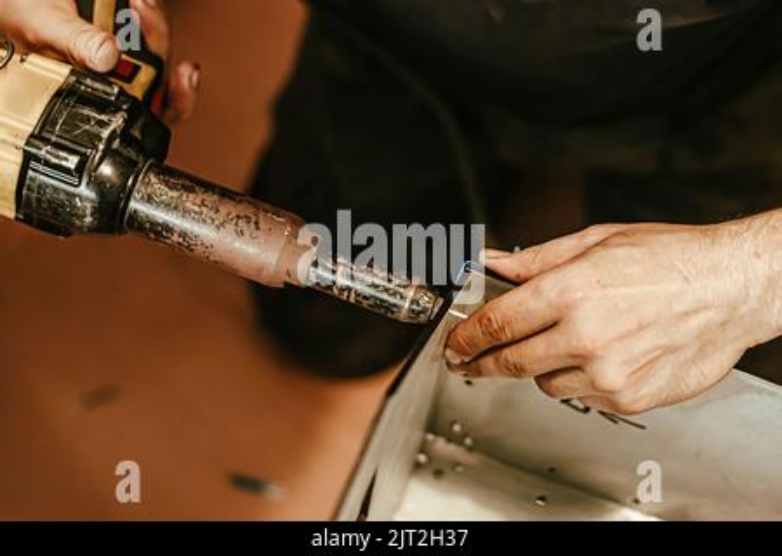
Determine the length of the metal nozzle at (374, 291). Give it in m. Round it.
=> 0.07
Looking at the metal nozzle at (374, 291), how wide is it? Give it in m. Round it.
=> 0.02
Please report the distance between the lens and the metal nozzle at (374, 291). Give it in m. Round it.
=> 0.65
